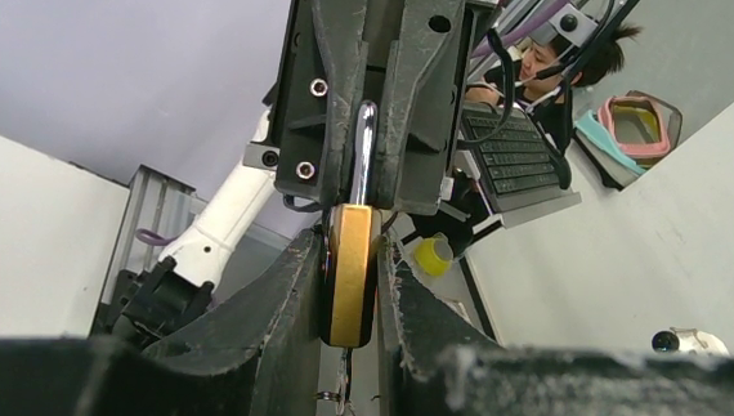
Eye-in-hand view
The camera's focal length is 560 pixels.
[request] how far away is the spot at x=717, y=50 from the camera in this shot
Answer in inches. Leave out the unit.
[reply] 94.2
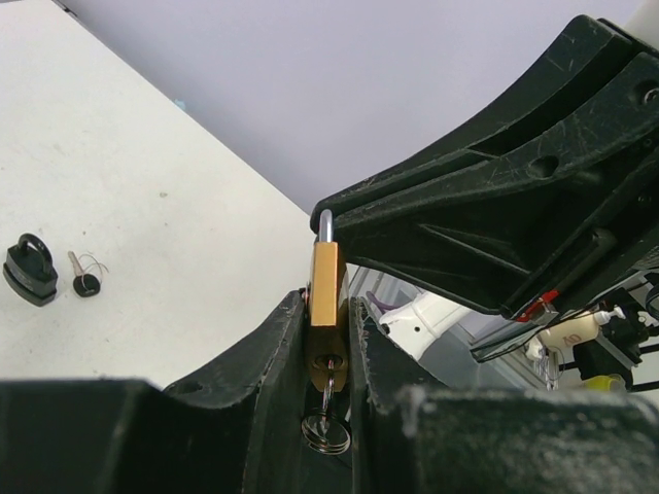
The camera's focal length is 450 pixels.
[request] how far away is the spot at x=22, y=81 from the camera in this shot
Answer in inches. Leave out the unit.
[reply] 25.0
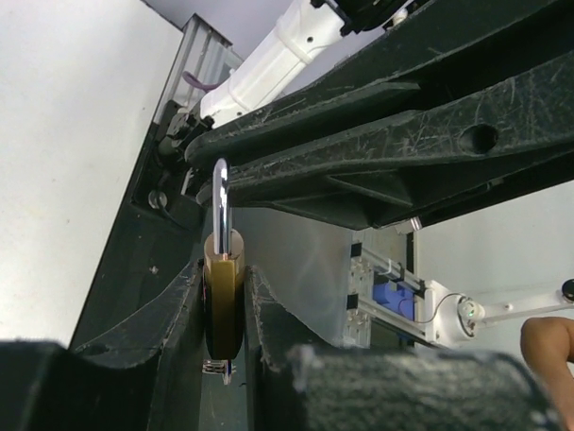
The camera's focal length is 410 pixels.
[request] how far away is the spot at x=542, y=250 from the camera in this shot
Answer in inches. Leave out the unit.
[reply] 86.5
